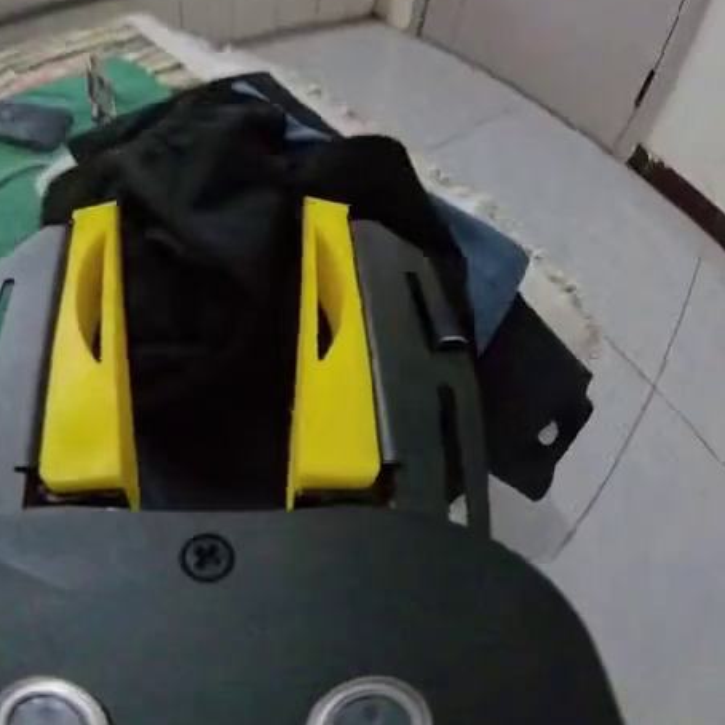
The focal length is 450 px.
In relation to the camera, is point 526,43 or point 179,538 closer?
point 179,538

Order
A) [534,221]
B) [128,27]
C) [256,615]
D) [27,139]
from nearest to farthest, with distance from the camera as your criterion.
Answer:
[256,615], [27,139], [128,27], [534,221]

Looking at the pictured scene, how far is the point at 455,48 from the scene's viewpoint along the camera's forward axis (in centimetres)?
174.5

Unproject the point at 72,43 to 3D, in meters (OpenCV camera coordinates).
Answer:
(-0.547, -0.602, 0.579)

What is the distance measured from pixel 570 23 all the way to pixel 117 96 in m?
1.734

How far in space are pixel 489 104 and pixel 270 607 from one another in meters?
1.953

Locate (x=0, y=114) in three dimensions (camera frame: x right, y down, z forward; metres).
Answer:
(-0.524, -0.340, 0.430)

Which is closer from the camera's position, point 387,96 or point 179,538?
point 179,538

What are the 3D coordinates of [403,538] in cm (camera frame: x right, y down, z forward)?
(0.6, 2.3, 6.0)

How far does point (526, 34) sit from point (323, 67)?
0.890m

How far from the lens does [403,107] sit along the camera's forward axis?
57.39 inches

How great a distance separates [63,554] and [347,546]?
0.114 feet

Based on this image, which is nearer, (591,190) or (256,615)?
(256,615)

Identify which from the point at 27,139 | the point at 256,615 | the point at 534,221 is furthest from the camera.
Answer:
the point at 534,221

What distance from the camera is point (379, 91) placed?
4.857ft

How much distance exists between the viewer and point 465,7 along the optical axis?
156.5 cm

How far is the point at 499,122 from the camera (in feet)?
5.118

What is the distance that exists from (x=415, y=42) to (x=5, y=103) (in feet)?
6.324

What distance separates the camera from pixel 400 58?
5.408 feet

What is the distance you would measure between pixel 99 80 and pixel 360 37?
1.604m

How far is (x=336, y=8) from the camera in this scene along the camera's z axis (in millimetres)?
1629

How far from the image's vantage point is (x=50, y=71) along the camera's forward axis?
52.8 centimetres

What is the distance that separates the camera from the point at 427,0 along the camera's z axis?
1646 mm
